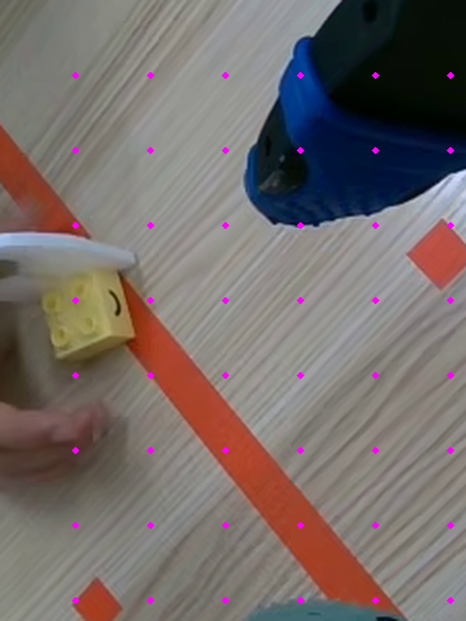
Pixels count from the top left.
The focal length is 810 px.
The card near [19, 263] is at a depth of 33.5cm.
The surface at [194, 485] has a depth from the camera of 34.9cm.
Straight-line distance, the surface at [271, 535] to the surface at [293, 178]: 23.9cm.
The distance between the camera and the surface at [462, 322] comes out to 30.3cm.
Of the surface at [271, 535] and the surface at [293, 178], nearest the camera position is the surface at [293, 178].
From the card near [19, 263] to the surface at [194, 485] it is 12.0cm.
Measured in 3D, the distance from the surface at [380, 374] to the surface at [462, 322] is 3.8cm.
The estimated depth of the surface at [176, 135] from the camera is 37.2cm.
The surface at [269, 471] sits 33.3cm from the camera.
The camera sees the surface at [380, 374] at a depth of 31.6cm.
